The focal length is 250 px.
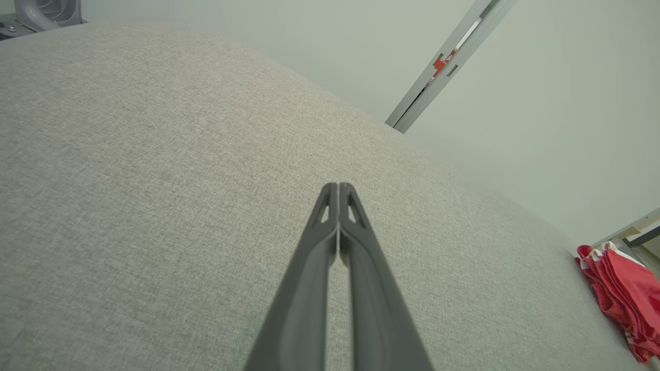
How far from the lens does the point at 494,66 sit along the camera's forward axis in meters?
0.663

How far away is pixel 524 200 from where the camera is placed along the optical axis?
0.907 metres

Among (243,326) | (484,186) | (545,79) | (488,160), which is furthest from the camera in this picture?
(488,160)

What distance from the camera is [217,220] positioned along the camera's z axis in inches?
7.05

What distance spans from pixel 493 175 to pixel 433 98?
0.368 m

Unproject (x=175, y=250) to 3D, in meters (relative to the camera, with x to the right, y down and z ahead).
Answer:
(-0.098, 0.046, 0.156)

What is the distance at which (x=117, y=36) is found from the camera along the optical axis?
0.273m

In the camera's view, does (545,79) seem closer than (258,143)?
No

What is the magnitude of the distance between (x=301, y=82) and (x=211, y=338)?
36.3 centimetres

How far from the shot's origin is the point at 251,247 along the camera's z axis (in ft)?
0.587

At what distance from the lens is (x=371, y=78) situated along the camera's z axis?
723 mm

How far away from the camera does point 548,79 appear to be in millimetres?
662

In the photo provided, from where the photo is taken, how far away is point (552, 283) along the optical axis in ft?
1.144

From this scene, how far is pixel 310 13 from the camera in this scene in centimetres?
64.4

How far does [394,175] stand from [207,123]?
0.742 ft

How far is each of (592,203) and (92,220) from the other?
4.356ft

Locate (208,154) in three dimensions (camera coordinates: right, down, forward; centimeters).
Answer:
(-10.4, -2.0, 21.2)

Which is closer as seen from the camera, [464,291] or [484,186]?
[464,291]

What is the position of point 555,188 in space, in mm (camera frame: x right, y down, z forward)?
(795, 38, 862)

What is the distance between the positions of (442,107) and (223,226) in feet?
2.445

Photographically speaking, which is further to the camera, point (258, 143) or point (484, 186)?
point (484, 186)

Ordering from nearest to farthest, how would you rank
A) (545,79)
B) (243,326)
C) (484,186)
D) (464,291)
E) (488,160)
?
(243,326), (464,291), (484,186), (545,79), (488,160)

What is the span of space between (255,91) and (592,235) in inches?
54.00
